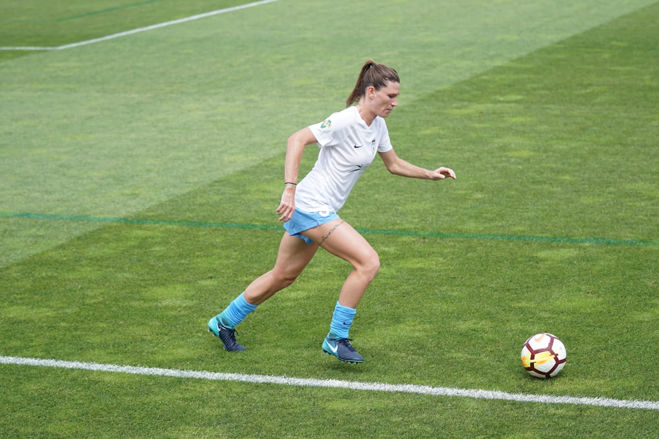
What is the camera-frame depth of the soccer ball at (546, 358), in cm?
1269.5
